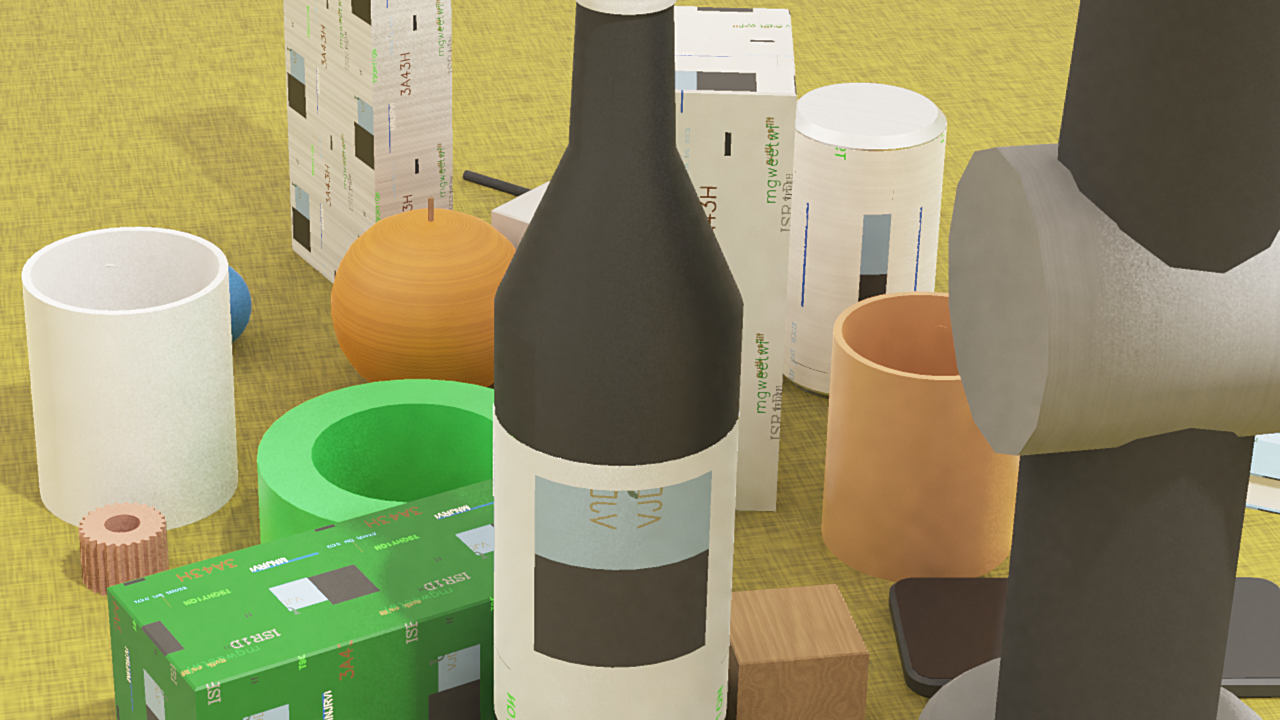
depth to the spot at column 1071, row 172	82cm.
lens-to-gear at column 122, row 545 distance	105cm.
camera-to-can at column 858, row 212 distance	117cm.
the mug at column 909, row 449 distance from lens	106cm.
